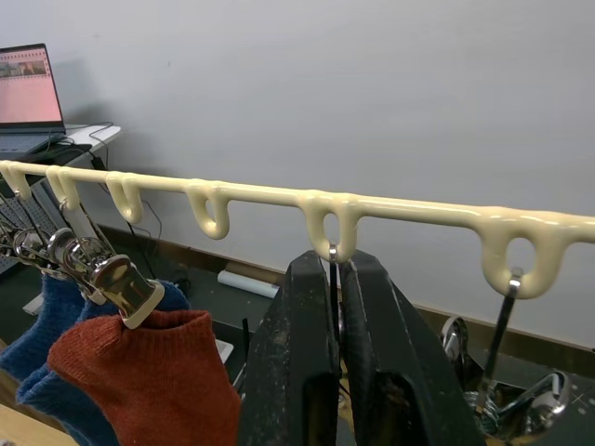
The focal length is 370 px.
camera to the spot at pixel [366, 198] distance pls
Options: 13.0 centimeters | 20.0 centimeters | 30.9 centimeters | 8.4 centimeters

8.4 centimeters

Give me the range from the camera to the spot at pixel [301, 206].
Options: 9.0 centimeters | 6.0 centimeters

9.0 centimeters

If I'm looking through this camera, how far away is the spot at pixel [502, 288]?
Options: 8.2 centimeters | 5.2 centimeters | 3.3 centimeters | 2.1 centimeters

8.2 centimeters

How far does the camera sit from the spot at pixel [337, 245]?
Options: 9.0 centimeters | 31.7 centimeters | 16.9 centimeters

9.0 centimeters

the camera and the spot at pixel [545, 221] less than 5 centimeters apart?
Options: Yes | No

No

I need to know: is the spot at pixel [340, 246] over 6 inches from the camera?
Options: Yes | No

No

